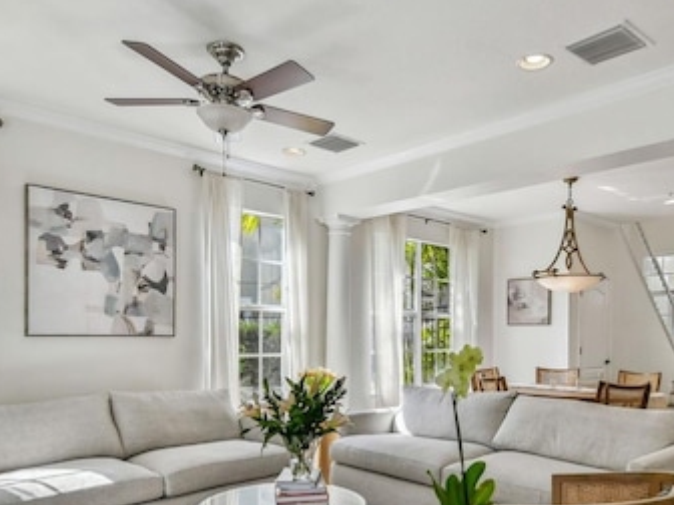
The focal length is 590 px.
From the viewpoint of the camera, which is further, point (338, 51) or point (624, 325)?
point (624, 325)

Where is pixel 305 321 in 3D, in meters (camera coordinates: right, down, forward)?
(-0.28, 0.67, 5.53)

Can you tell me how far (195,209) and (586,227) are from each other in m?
4.97

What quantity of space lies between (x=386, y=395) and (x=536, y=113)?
3.40 m

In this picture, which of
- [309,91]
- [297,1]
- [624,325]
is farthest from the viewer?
[624,325]

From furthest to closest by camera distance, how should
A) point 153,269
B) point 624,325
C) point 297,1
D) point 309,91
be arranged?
1. point 624,325
2. point 153,269
3. point 309,91
4. point 297,1

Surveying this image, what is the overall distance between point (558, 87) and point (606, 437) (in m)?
2.15

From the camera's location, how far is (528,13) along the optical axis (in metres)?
2.82

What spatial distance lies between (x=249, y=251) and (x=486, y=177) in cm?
228

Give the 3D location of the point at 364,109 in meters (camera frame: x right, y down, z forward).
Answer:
(0.20, -0.94, 4.07)

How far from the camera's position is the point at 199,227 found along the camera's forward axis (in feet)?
16.5

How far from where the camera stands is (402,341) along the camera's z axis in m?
6.45

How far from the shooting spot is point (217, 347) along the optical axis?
4922 mm

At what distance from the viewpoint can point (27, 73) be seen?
12.2 feet

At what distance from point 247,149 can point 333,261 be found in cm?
138

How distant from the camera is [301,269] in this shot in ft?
18.3

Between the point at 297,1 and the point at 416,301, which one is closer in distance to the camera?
the point at 297,1

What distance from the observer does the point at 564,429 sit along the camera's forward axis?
361 centimetres

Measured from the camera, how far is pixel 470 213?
7.17 m

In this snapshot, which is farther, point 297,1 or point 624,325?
point 624,325

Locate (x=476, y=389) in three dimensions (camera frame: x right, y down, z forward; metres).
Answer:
(1.35, 1.33, 5.46)

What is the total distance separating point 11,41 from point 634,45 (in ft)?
10.6

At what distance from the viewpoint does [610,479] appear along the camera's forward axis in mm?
2387
